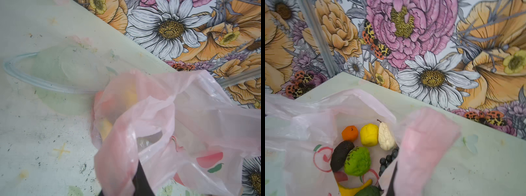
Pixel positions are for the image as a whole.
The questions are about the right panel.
Are the camera and the green lime located at (357, 161) separated by more than 730 mm?
Answer:
No
Which is farther away in this picture, the surface at (523, 60) or the surface at (473, 146)?
Answer:
surface at (473, 146)
Say how far the surface at (399, 172) is from the green lime located at (357, 161). Use mm. A rough figure will do. Digits only.
Answer:
278
Estimate the camera's range to the surface at (273, 17). Use mm. A rough figure will do. Digits only.
Answer:
487
How much is the distance from the surface at (467, 130) to the surface at (273, 17)? Use mm. A rough figure will do. Digits only.
Answer:
896
